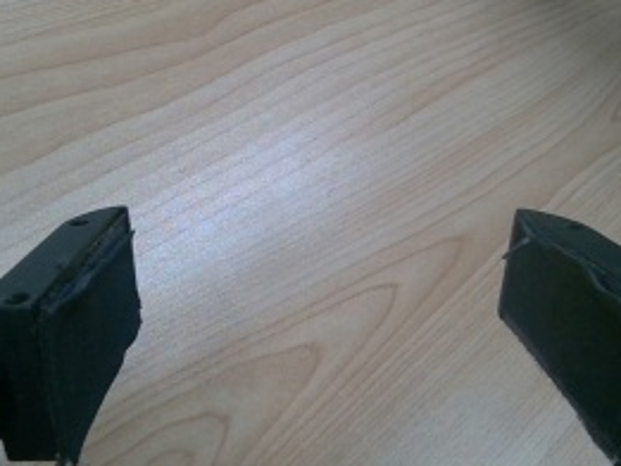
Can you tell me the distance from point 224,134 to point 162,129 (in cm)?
2.2

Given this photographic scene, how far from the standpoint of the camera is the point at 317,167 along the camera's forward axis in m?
0.195

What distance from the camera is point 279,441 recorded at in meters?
0.150

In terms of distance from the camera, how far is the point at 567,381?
0.089 metres

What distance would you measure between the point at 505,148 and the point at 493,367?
10.3 centimetres

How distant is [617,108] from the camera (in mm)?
287

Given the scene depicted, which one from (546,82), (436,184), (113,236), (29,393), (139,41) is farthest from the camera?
(546,82)

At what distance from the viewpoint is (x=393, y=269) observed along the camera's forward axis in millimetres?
189

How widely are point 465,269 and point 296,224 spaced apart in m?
0.070

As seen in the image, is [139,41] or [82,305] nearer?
[82,305]

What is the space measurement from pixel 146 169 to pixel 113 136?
0.052 feet

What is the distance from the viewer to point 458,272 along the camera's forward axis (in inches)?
7.88

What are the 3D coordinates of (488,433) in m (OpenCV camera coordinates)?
(0.061, 0.069, 0.177)

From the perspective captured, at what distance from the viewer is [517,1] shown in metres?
0.293

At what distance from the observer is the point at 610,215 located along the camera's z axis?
0.815ft

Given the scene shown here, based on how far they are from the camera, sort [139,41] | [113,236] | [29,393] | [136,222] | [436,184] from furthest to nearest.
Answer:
[436,184]
[139,41]
[136,222]
[113,236]
[29,393]

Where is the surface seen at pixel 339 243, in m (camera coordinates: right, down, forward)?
(0.010, 0.004, 0.185)

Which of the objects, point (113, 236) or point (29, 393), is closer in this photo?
point (29, 393)

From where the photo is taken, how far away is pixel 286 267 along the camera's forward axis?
17.3 cm

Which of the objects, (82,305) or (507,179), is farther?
(507,179)

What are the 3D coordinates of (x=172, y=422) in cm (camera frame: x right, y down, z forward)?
(-3.9, 5.3, 14.1)

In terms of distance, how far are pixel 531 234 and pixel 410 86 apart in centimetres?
15.0

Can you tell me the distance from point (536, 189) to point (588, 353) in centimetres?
16.7
